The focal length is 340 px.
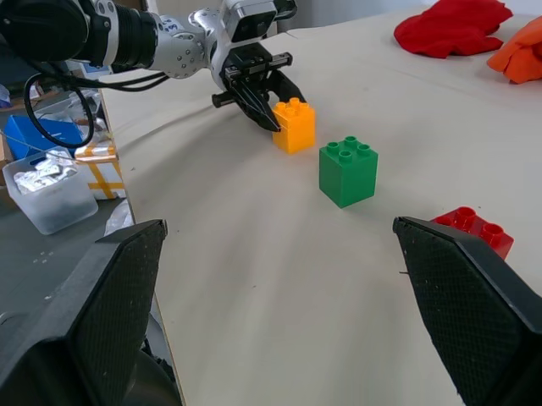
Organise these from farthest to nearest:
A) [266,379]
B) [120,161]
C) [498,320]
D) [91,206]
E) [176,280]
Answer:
[91,206] > [120,161] > [176,280] > [266,379] > [498,320]

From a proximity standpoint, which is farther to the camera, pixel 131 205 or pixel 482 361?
pixel 131 205

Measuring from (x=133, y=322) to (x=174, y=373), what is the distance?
0.361 ft

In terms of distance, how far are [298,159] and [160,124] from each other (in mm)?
194

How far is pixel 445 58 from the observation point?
501 mm

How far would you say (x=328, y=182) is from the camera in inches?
10.21

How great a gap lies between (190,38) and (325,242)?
27.7 cm

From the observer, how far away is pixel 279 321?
183 millimetres

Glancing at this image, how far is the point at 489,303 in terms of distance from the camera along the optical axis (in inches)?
2.50

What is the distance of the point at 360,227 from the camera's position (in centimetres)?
23.4

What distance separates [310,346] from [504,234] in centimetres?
11.4

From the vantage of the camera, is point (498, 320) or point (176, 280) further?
point (176, 280)

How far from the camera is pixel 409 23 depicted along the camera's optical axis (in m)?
0.578

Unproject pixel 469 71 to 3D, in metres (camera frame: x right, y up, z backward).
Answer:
(0.276, 0.176, -0.448)

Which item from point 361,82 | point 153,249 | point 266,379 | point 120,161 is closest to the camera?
point 153,249

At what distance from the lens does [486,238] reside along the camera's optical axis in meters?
0.167

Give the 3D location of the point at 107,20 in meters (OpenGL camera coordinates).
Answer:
(-0.145, 0.166, -0.304)

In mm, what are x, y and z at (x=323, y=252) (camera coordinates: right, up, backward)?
(38, -34, -220)

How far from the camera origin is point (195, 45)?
0.370 m

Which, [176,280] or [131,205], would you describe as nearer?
[176,280]

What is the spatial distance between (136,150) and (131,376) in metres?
0.323

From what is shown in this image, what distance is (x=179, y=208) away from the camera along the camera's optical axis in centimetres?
27.4
